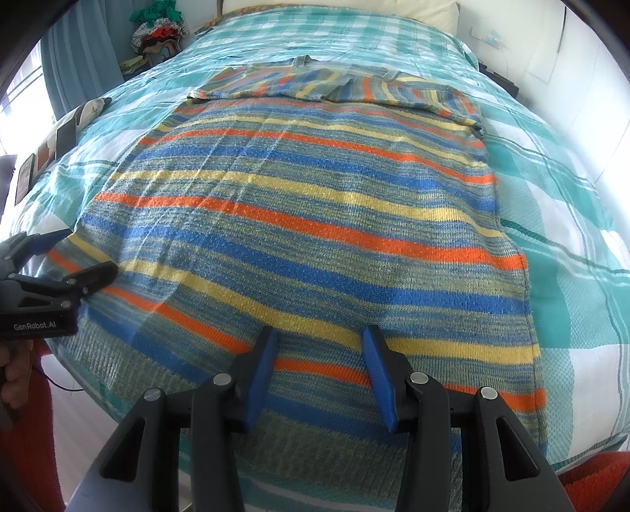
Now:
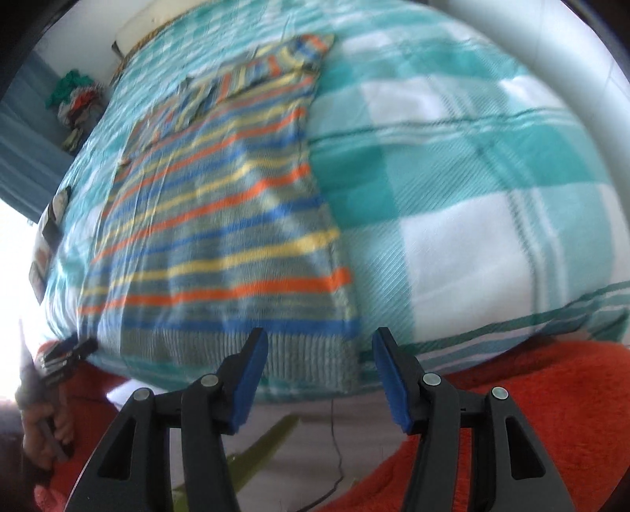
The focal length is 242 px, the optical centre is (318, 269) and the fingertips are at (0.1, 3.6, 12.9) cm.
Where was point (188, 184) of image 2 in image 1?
[330, 173]
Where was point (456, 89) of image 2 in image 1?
[586, 230]
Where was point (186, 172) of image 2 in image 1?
[323, 156]
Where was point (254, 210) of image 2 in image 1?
[456, 286]
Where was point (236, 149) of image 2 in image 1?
[417, 174]
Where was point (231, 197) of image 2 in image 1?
[417, 244]
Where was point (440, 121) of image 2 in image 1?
[580, 257]
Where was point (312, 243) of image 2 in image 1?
[521, 353]
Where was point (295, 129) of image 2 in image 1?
[493, 198]
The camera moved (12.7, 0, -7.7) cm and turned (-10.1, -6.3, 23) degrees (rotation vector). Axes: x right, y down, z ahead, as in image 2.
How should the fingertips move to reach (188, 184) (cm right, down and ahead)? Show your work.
Same point in image 1: (330, 173)
Lens distortion: too large to triangulate
Depth ≈ 21.3 cm
Right of the camera ≈ -13.5 cm
Down from the camera ≈ -8.8 cm
Offset = (right, down, depth) − fingertips = (-13.5, -8.8, 21.3) − (0.1, 3.6, 12.9) = (-13.6, -12.4, 8.4) cm
Would closing now pinch that exact spot? no
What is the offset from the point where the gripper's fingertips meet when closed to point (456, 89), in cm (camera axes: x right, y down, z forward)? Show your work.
Same point in image 1: (586, 230)
Lens distortion: too large to triangulate
Depth ≈ 16.2 cm
Right of the camera ≈ 13.9 cm
Down from the camera ≈ -18.1 cm
Offset = (right, down, depth) − fingertips = (13.9, -18.1, 16.2) − (0.1, 3.6, 12.9) = (13.8, -21.7, 3.3) cm
Would closing now pinch that exact spot? no
